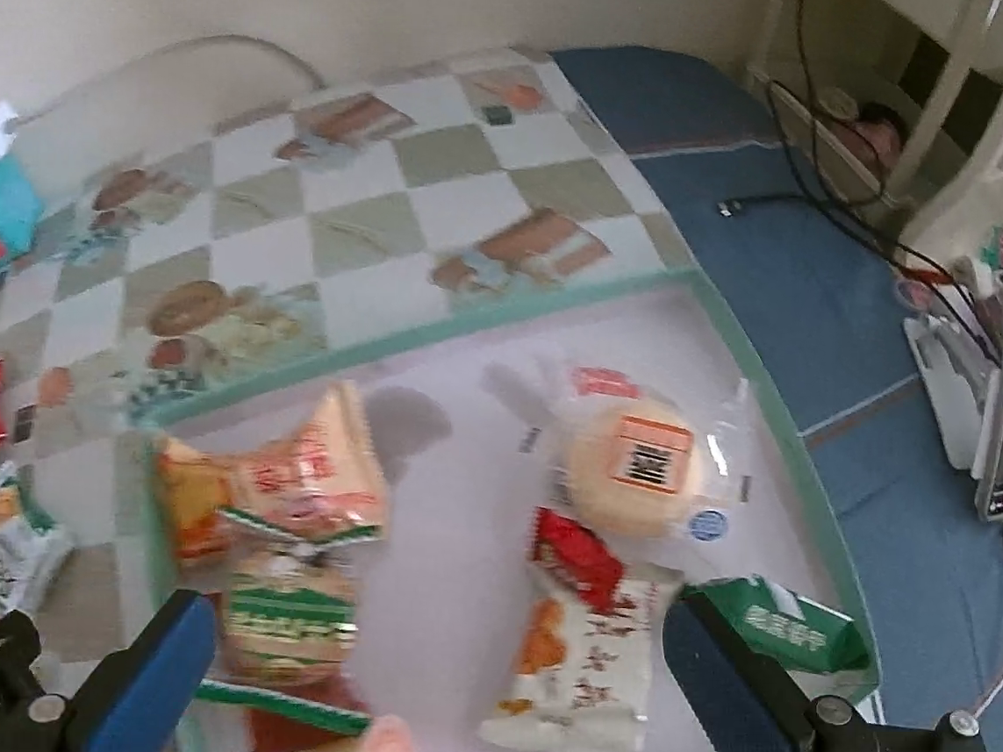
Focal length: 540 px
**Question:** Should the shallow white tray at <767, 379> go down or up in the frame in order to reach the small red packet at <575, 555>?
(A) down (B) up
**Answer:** A

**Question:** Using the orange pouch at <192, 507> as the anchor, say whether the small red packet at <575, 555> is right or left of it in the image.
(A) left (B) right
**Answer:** B

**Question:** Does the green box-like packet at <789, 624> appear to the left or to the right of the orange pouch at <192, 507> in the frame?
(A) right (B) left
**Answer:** A

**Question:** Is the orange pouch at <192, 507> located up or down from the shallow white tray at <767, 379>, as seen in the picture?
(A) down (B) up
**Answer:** A

